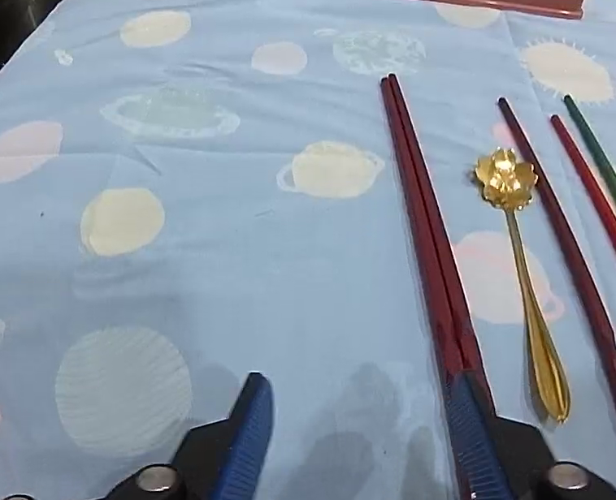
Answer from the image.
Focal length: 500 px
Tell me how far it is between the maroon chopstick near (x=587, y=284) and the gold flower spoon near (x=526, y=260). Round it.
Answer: Around 3 cm
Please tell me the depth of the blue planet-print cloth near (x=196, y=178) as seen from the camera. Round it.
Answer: Around 20 cm
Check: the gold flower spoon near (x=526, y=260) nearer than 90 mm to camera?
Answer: Nope
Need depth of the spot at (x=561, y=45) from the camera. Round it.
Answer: Around 28 cm
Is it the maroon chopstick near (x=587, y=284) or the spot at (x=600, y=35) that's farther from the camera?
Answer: The spot at (x=600, y=35)
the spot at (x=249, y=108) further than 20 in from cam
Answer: Nope
